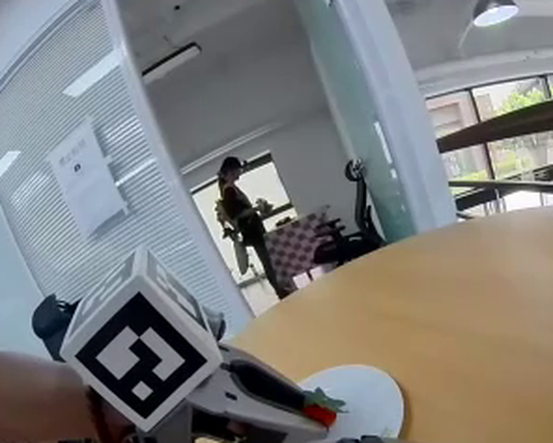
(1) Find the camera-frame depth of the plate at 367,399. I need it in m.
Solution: 0.215 m
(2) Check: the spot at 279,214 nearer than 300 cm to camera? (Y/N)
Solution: N
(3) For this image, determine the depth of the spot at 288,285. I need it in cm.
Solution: 292.1 cm
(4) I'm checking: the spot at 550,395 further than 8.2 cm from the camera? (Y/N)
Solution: Y
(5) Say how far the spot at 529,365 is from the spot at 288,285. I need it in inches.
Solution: 111.2 in
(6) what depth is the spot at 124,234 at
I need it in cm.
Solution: 141.2 cm
